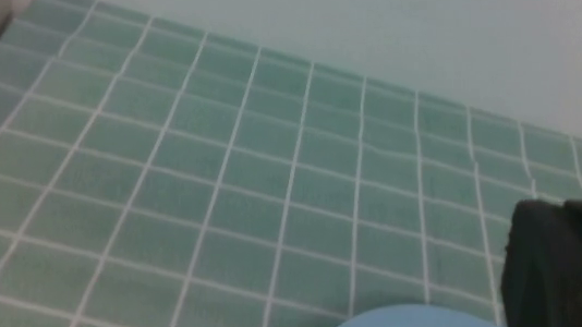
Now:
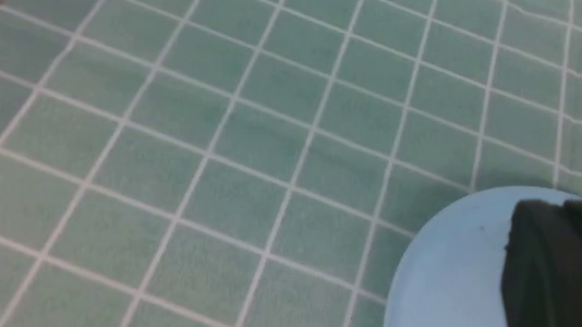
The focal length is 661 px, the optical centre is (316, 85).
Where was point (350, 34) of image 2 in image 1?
[219, 185]
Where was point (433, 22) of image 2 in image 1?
[297, 166]
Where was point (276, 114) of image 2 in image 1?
[148, 269]
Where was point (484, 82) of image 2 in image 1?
[350, 215]
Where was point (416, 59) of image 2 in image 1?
[285, 201]
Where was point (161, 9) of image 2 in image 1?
[25, 180]
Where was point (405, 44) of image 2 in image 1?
[274, 188]
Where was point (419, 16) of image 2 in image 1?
[284, 163]
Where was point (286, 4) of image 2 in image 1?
[154, 164]
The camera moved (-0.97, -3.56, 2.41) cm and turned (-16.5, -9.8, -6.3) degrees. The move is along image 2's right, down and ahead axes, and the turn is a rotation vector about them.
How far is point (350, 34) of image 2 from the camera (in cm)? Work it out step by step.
In image 1: (219, 185)
Lens distortion: small
Without the rotation = (219, 185) rotated by (16.5, 9.8, 6.3) degrees = (334, -12)
Shift in y = -12 - 34 = -46 px
Pixels from centre = -12 - 85 = -97 px
Depth = (focal length * move down - pixels from centre * move ahead) / shift = (661 * (-3.56) - (-97) * 2.41) / (-46) = (-2353.16 - (-233.77)) / (-46) = -2119.39 / (-46) = 46.1 cm
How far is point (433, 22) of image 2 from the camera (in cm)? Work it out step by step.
In image 1: (297, 166)
Lens distortion: small
Without the rotation = (297, 166) rotated by (16.5, 9.8, 6.3) degrees = (413, -22)
Shift in y = -22 - 22 = -44 px
Pixels from centre = -22 - 85 = -107 px
Depth = (focal length * move down - pixels from centre * move ahead) / shift = (661 * (-3.56) - (-107) * 2.41) / (-44) = (-2353.16 - (-257.87)) / (-44) = -2095.29 / (-44) = 47.6 cm
